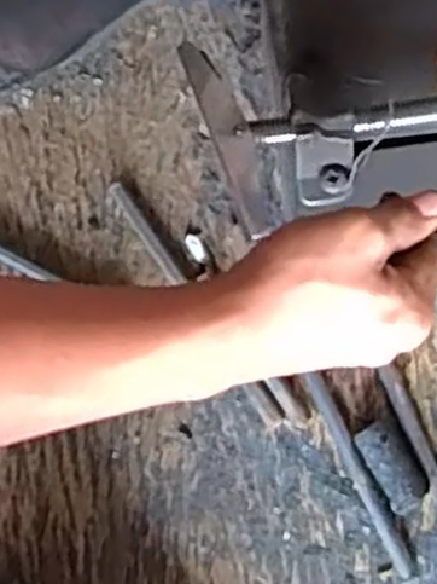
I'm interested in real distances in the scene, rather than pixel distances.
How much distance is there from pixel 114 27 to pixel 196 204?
5.63 inches

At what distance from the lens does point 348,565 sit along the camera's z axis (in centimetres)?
55.6

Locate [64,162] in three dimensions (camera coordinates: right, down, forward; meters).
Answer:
(-0.104, -0.088, 0.638)

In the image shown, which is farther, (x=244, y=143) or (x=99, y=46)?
(x=99, y=46)

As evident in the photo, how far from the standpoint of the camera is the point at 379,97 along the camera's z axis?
507 mm

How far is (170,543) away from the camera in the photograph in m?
0.572

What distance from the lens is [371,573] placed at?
0.553 m

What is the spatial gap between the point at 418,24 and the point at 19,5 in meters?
0.246

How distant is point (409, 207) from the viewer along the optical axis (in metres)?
0.397

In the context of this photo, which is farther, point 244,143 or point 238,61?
point 238,61

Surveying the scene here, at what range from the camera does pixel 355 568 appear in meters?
0.555

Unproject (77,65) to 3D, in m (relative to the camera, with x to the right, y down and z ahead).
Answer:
(-0.097, -0.157, 0.651)

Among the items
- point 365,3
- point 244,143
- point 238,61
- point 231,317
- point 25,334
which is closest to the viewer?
point 25,334

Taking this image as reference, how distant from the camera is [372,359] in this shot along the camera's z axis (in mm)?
398

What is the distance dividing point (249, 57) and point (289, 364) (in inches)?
12.69

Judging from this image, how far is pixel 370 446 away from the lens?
0.552 m

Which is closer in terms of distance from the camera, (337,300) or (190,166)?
(337,300)

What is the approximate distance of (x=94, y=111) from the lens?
0.643 meters

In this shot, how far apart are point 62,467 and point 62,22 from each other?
0.280 m

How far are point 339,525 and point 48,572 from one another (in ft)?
0.608

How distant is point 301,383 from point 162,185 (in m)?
0.166

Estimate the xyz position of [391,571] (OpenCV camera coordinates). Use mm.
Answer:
(108, 174, 550)

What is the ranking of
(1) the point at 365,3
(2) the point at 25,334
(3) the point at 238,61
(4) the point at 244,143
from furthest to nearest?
(3) the point at 238,61 → (1) the point at 365,3 → (4) the point at 244,143 → (2) the point at 25,334
